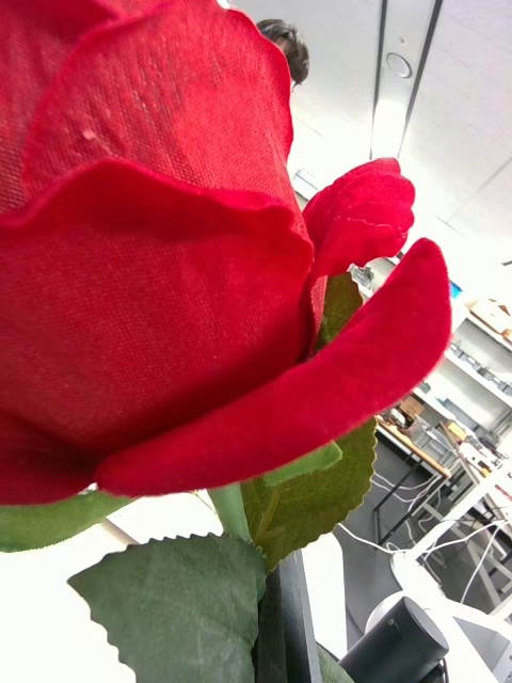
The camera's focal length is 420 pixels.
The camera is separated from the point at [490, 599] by 2.724 metres.
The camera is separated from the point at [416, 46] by 2.669 metres.
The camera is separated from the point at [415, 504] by 3.501 metres.
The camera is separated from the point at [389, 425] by 2.857 metres.
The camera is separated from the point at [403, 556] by 2.730 metres.
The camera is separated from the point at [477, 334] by 4.328 metres.
